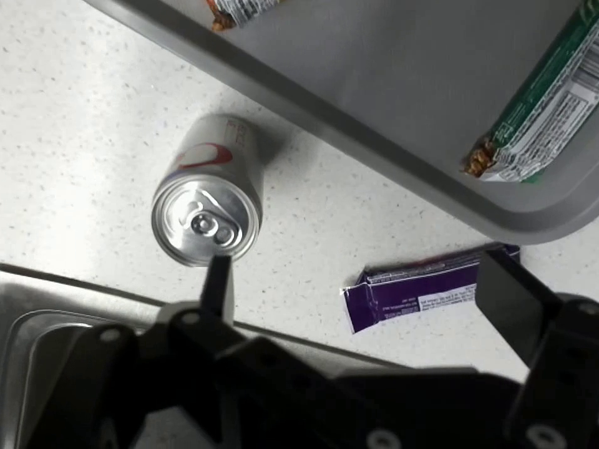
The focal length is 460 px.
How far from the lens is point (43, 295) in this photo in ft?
1.185

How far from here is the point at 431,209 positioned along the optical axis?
348 millimetres

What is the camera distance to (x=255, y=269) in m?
0.363

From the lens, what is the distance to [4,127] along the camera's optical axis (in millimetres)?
295

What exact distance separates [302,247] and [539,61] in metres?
0.200

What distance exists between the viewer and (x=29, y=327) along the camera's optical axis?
381mm

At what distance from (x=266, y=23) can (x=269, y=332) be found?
0.247m

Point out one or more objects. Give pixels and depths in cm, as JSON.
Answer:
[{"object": "grey tray", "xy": [397, 80], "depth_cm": 29.6}]

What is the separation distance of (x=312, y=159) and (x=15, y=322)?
28.6 centimetres

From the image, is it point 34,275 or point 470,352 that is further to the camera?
point 470,352

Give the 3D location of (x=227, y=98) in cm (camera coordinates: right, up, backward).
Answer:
(-4.8, 8.3, -29.7)

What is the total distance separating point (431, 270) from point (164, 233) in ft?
0.703

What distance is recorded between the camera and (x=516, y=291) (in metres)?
0.137

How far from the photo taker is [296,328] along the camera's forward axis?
39.6 cm

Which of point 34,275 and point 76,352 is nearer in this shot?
point 76,352

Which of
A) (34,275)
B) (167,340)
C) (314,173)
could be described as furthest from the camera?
(34,275)

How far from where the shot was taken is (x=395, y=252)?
0.364 metres

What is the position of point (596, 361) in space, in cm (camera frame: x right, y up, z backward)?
(5.6, -2.6, -9.0)
